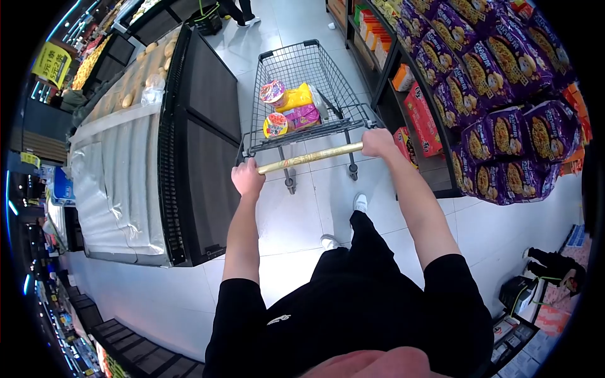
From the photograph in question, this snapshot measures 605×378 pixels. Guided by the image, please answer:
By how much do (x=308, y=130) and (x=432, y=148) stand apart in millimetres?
637

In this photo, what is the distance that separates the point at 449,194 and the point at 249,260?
30.02 inches

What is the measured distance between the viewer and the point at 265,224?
60.34 inches

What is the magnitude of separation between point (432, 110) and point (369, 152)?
1.458ft

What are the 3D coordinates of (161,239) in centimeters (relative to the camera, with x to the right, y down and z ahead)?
(-62.0, 22.0, 66.1)

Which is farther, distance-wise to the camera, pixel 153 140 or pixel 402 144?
pixel 402 144

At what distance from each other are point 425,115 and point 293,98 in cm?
68.7

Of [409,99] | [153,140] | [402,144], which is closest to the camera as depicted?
[153,140]

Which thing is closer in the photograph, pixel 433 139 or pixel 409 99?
pixel 433 139

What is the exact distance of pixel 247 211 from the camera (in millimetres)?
465

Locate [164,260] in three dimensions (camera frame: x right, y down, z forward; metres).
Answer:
(-0.609, 0.313, 0.647)

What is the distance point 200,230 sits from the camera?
2.709 ft

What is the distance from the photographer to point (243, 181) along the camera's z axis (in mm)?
557

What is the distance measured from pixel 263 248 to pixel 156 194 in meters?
0.945

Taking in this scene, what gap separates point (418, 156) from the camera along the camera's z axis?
893 mm

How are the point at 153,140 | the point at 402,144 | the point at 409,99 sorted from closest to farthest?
the point at 153,140
the point at 409,99
the point at 402,144

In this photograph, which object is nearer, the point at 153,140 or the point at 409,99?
the point at 153,140

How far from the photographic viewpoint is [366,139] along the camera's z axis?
519 millimetres

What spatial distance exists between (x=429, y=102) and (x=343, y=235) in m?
1.101

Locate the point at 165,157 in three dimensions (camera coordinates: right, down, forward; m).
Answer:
(-0.608, -0.144, 0.694)

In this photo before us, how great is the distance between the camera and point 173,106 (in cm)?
75.5

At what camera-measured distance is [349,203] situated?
1.451 metres

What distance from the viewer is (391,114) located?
3.773 feet
